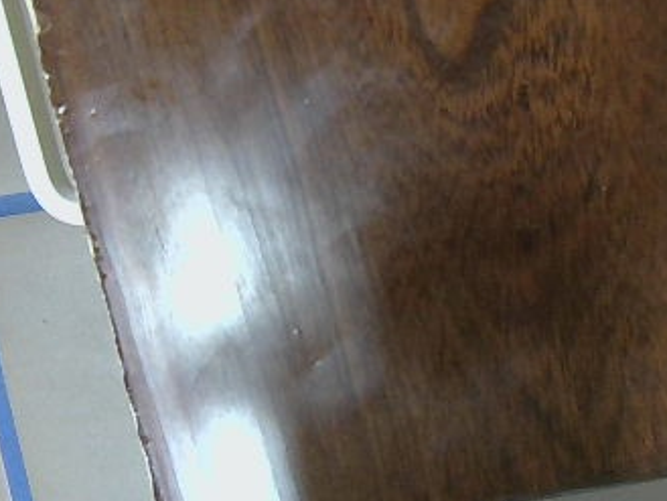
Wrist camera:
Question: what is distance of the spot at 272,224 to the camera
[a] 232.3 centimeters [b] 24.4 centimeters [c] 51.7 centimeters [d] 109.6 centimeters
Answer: [b]

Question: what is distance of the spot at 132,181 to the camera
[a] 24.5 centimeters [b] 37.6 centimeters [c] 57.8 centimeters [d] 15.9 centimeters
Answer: [a]

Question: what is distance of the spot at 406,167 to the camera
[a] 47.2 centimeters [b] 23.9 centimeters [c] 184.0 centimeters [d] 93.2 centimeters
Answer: [b]

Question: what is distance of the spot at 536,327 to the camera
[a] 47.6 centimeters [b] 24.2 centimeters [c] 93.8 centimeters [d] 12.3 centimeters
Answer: [b]

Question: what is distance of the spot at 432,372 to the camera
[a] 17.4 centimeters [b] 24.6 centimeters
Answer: [b]

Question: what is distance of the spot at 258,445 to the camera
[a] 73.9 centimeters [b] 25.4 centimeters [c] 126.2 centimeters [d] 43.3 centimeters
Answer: [b]

